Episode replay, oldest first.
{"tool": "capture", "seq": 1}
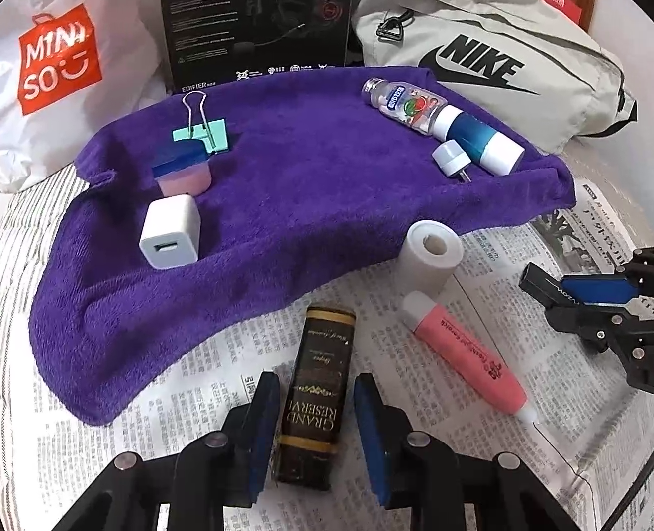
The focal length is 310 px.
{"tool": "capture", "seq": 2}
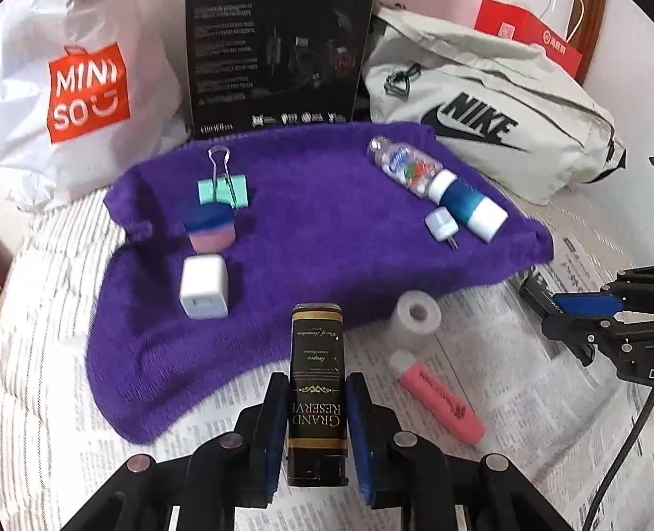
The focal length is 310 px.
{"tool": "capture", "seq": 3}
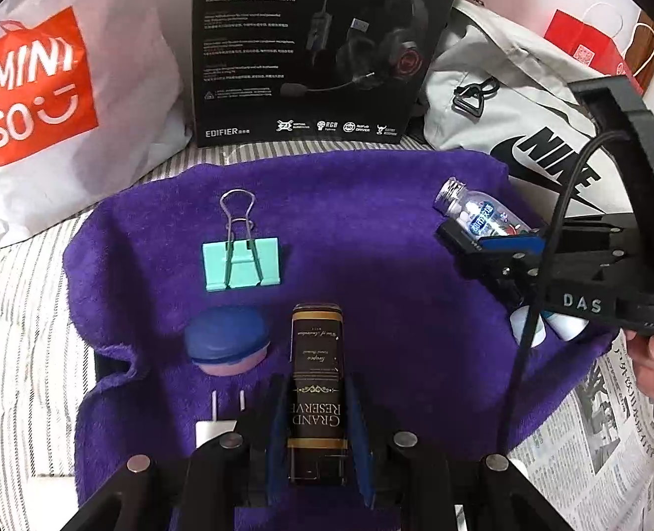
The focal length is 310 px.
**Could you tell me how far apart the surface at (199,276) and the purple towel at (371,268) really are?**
Around 0.104 m.

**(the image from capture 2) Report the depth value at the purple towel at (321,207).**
Around 0.264 m.

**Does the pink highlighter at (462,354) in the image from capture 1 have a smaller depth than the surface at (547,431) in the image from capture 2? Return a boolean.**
True

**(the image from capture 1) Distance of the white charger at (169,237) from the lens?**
Around 0.131 m.

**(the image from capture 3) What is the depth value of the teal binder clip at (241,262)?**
Around 0.162 m.

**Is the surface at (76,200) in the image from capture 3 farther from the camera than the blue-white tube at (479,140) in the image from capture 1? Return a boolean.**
False

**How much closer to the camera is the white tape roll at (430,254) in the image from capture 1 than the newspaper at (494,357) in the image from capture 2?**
0.060 m.

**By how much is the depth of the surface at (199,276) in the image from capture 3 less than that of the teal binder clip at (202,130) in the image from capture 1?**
0.038 m.

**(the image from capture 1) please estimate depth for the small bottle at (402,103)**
Around 0.240 m.

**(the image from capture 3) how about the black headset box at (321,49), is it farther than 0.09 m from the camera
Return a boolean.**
True

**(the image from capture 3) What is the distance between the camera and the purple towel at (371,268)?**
Around 0.192 m.

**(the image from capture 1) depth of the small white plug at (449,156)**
Around 0.198 m.

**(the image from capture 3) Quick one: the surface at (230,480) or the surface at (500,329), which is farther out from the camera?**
The surface at (500,329).

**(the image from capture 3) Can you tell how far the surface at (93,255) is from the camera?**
Around 0.127 m.

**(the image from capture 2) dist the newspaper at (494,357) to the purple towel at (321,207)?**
Around 0.186 m.

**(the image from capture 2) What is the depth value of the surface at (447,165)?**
Around 0.315 m.

